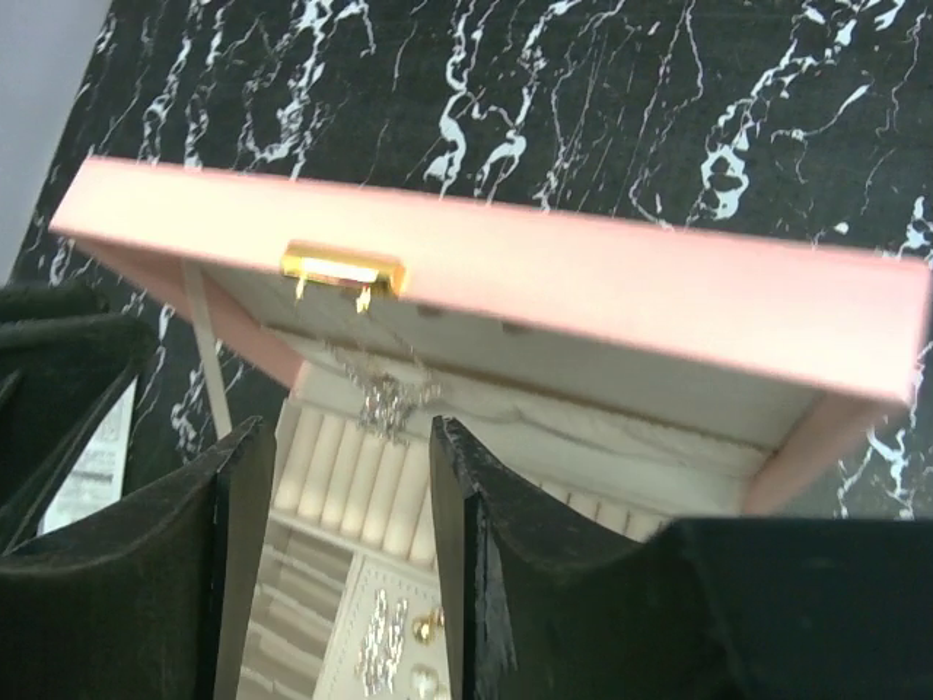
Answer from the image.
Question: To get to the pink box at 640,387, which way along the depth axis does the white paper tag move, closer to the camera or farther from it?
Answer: closer

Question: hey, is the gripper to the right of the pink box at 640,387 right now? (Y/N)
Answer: N.

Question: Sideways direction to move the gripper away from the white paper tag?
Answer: right

